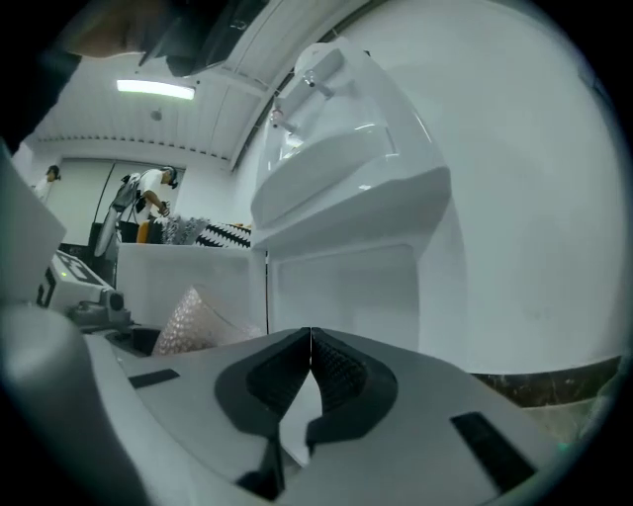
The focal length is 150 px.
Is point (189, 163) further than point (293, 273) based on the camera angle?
Yes

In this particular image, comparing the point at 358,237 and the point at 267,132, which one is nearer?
the point at 358,237

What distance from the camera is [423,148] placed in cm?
7.0

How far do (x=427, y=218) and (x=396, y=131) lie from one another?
6.9 cm

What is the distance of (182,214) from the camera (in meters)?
2.182

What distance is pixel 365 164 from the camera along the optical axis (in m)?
0.096

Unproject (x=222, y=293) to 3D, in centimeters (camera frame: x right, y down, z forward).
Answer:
(-17.1, 7.2, 25.1)

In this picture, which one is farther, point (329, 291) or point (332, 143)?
point (329, 291)

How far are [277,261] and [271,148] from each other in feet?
0.857

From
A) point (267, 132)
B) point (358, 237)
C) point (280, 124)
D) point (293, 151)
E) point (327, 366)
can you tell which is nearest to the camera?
point (327, 366)

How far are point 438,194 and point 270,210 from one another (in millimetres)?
173

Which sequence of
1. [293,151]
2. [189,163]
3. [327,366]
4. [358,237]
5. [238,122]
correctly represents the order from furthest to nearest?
1. [189,163]
2. [238,122]
3. [358,237]
4. [293,151]
5. [327,366]

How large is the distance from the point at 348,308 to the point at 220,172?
3.667 metres

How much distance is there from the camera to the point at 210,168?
256.1 cm

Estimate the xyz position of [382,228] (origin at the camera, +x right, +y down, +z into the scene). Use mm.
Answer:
(61, -23, 127)

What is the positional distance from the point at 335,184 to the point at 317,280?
0.789ft

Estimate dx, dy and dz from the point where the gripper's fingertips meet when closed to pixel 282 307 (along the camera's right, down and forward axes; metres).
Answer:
(-0.051, 0.045, 0.158)

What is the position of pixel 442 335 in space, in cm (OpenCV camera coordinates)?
(10.0, 6.3, 8.6)

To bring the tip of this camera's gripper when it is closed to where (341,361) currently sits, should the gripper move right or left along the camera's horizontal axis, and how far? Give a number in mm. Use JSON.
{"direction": "right", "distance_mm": 22}

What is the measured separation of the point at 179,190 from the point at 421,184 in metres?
3.573

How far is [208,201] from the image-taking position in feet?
8.120

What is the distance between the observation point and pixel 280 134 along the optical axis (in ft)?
0.993

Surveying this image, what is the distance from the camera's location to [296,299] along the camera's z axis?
0.937 feet

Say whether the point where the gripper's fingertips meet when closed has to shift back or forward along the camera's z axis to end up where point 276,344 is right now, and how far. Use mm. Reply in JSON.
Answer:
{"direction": "back", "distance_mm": 26}

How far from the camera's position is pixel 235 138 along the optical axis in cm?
226.2

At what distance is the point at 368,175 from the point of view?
0.310 feet

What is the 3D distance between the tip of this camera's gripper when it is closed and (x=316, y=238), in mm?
109
